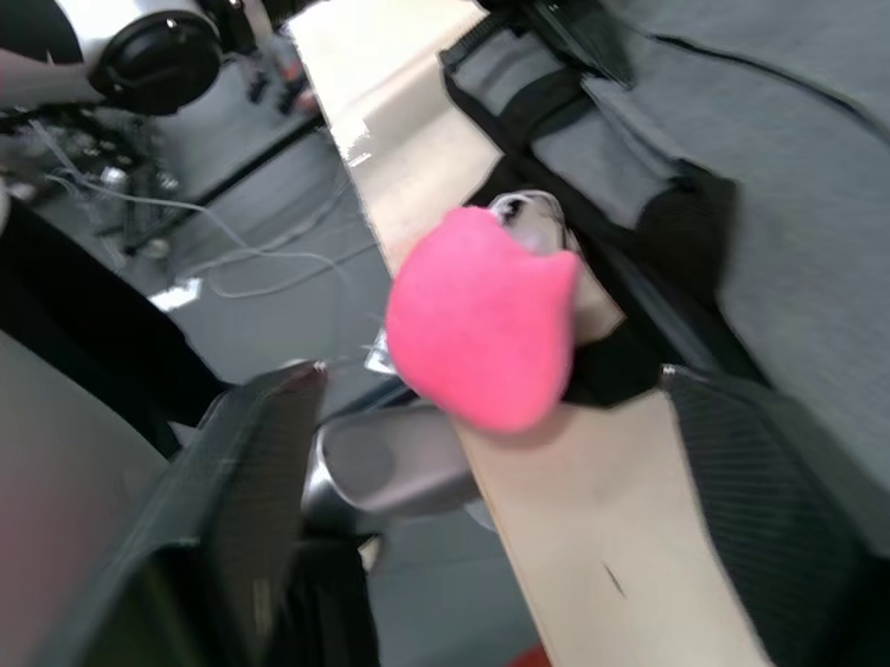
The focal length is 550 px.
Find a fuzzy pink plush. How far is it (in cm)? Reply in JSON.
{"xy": [480, 306], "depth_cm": 21.6}
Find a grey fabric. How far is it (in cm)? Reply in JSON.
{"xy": [804, 292], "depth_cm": 17.2}
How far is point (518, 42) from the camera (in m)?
0.33
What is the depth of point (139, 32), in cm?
26.5
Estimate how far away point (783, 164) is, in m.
0.19
